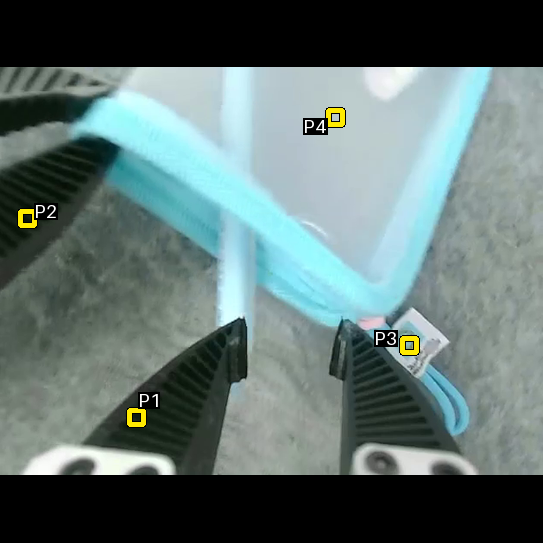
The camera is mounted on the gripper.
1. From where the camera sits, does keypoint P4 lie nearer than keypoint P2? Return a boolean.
false
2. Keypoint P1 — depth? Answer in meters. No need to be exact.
about 0.09 m
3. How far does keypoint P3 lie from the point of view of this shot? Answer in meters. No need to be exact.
about 0.22 m
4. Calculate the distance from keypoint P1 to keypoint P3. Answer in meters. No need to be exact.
about 0.18 m
